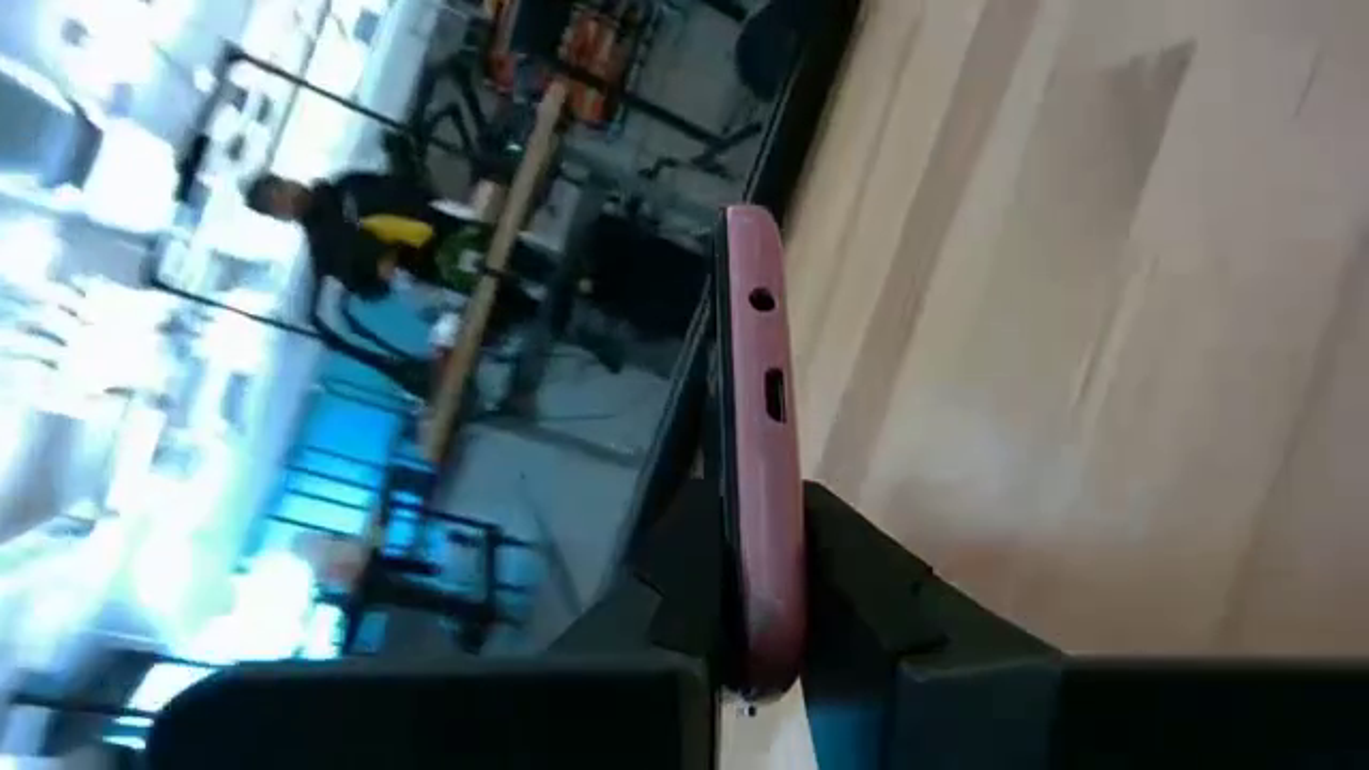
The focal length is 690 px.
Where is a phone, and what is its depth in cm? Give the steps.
Position in the image: (754, 371)
Endpoints: (740, 205), (774, 694)
Span in the image = √((774 − 740)² + (694 − 205)²) = 490 px
Real span ≈ 6.9 cm
Depth = focal length × real span / span in the image = 690 × 6.9 / 490 = 9.7 cm
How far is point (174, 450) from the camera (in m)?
3.464
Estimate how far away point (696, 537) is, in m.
0.083
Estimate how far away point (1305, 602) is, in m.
0.117
